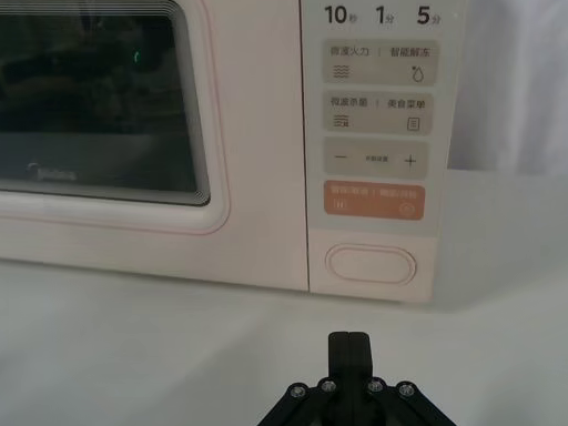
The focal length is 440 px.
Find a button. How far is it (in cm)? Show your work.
Location: (351, 262)
Edge pixels: (326, 260), (417, 267)
Apparent size = √((417 - 326)² + (267 - 260)²) = 91 px
Real size ≈ 5.7 cm
Distance = focal length × real size / apparent size = 440 × 5.7 / 91 = 27.6 cm
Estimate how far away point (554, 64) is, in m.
0.51
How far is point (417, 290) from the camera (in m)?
0.28
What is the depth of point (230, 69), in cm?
23.6
